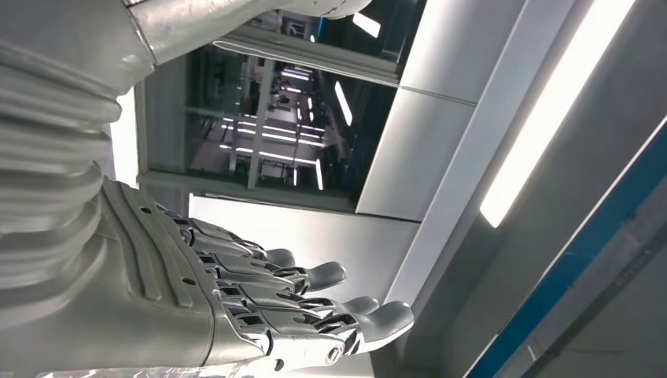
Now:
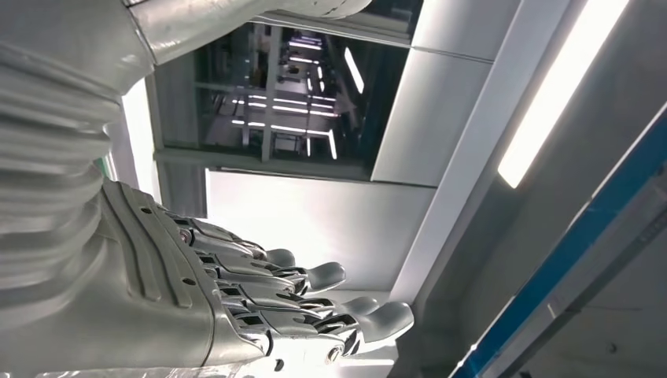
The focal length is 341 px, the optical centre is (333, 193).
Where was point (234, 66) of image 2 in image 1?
[225, 93]
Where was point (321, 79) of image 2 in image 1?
[311, 110]
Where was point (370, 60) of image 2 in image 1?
[360, 95]
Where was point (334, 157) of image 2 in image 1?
[320, 188]
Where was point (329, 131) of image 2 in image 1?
[317, 161]
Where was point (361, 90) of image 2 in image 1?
[349, 123]
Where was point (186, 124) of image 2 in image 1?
[172, 147]
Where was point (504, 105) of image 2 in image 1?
[486, 145]
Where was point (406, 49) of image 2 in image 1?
[394, 88]
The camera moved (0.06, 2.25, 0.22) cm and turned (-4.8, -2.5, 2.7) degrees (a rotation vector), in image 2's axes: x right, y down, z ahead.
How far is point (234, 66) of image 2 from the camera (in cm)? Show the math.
Match in image 1: (225, 93)
Lens distortion: small
Corrected for the turn = (225, 93) rotated by (4.8, 2.5, -2.7) degrees = (233, 68)
Parallax in y = 68 - 66 = 2 px, too small to triangulate
Depth ~ 295.1 cm
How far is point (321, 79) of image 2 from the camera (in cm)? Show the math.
Match in image 1: (311, 110)
Lens distortion: small
Corrected for the turn = (311, 110) rotated by (4.8, 2.5, -2.7) degrees = (321, 80)
Parallax in y = 80 - 79 = 1 px, too small to triangulate
Depth ~ 310.2 cm
